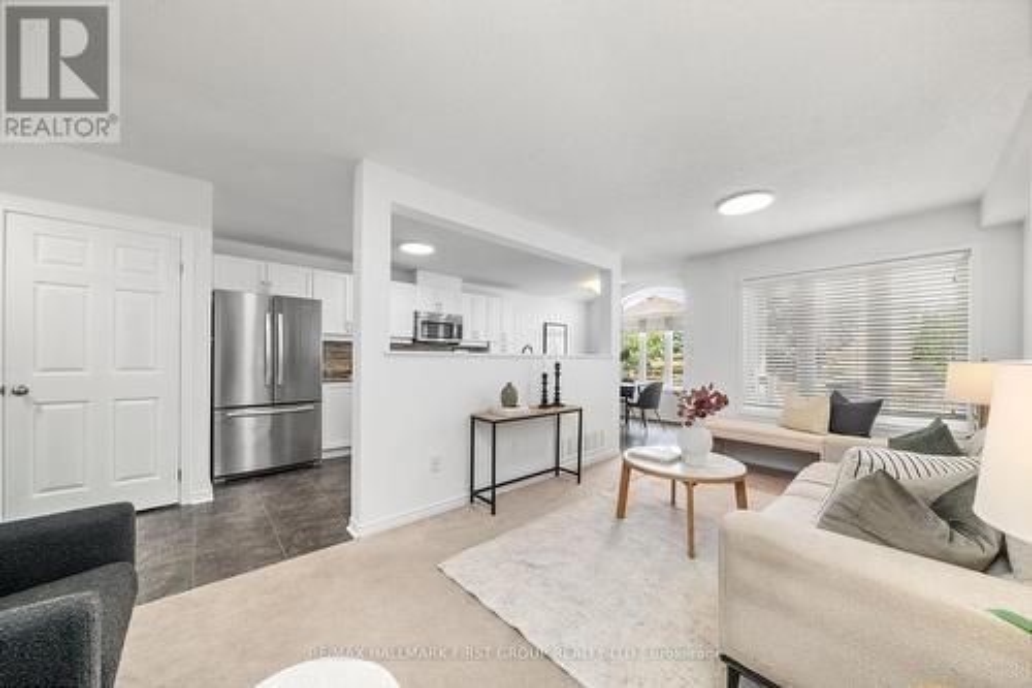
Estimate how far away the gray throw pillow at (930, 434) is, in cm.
194.5
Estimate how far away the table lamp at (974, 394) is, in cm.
235.7
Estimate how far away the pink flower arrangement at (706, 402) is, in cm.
257.0
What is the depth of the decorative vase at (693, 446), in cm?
254.5
